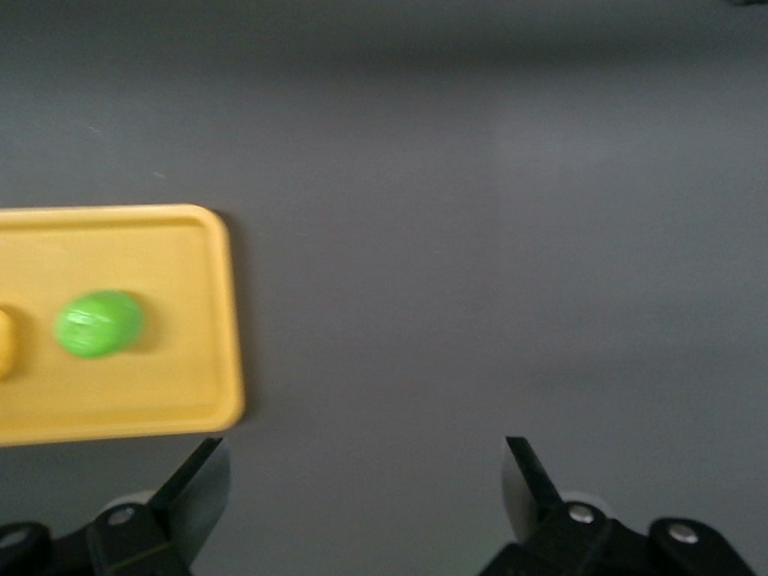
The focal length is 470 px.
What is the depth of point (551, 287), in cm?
58.9
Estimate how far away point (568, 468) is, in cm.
63.5
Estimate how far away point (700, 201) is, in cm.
58.8
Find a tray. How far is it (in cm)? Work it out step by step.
Pixel: (174, 383)
Endpoints: (113, 207), (122, 436)
Size in the image = √((122 − 113)² + (436 − 207)²) = 229 px
True size ≈ 27.1 cm
Depth = focal length × true size ÷ size in the image = 470 × 27.1 ÷ 229 = 55.6 cm
